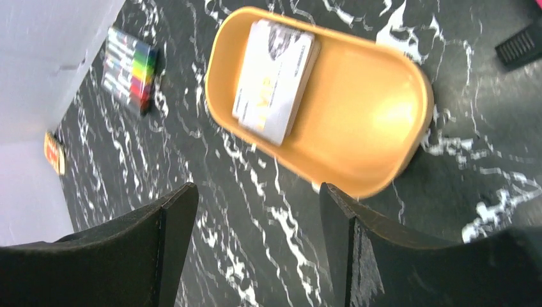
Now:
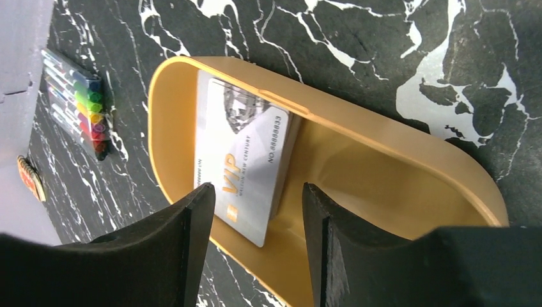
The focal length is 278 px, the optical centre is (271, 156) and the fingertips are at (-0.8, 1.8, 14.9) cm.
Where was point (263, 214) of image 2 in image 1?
[285, 118]
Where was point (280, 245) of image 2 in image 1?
[293, 150]
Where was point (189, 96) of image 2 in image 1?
[240, 44]
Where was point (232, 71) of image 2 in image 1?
[279, 17]
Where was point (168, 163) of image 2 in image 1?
[217, 95]
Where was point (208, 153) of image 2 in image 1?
[250, 80]
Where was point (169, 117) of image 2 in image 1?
[223, 60]
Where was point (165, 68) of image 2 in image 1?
[231, 18]
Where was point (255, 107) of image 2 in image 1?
[290, 39]
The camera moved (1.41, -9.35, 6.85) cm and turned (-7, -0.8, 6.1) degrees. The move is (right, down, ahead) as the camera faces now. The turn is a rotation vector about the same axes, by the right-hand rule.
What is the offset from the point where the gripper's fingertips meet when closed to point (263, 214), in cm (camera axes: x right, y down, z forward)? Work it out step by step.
Match in image 1: (285, 118)
Lens distortion: small
Without the rotation = (285, 118) rotated by (7, 0.8, -6.1) degrees = (283, 81)
Shift in y = 81 − 214 = -133 px
Pixels from centre = 81 − 156 = -75 px
Depth = (focal length × move down − pixels from centre × move ahead) ÷ shift = (278 × (-9.35) − (-75) × 6.85) ÷ (-133) = (-2599.3 − (-513.75)) ÷ (-133) = -2085.55 ÷ (-133) = 15.7 cm
Right of the camera = (x − centre x) × depth ÷ focal length = (263 − 271) × 15.7 ÷ 278 = -0.5 cm
Down from the camera = (y − centre y) × depth ÷ focal length = (214 − 156) × 15.7 ÷ 278 = 3.3 cm
Offset = (right, down, depth) − fingertips = (-0.5, 3.3, 15.7) − (-0.8, 1.8, 14.9) = (0.3, 1.5, 0.8) cm
Is that point where the fingertips would close? maybe
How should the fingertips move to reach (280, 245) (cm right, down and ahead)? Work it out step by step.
Match in image 1: (293, 150)
Lens distortion: small
Without the rotation = (293, 150) rotated by (7, 0.8, -6.1) degrees = (295, 113)
Shift in y = 113 − 245 = -132 px
Pixels from centre = 113 − 156 = -43 px
Depth = (focal length × move down − pixels from centre × move ahead) ÷ shift = (278 × (-9.35) − (-43) × 6.85) ÷ (-132) = (-2599.3 − (-294.55)) ÷ (-132) = -2304.75 ÷ (-132) = 17.5 cm
Right of the camera = (x − centre x) × depth ÷ focal length = (280 − 271) × 17.5 ÷ 278 = 0.6 cm
Down from the camera = (y − centre y) × depth ÷ focal length = (245 − 156) × 17.5 ÷ 278 = 5.6 cm
Offset = (right, down, depth) − fingertips = (0.6, 5.6, 17.5) − (-0.8, 1.8, 14.9) = (1.4, 3.8, 2.6) cm
Is that point where the fingertips would close? no
